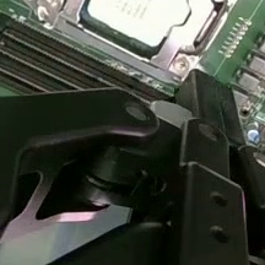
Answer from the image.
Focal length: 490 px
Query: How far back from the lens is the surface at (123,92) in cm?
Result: ~12 centimetres.
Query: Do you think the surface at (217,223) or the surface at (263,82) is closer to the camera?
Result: The surface at (217,223).
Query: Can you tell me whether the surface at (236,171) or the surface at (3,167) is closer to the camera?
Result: The surface at (3,167).
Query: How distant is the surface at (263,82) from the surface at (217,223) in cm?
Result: ~18 centimetres.
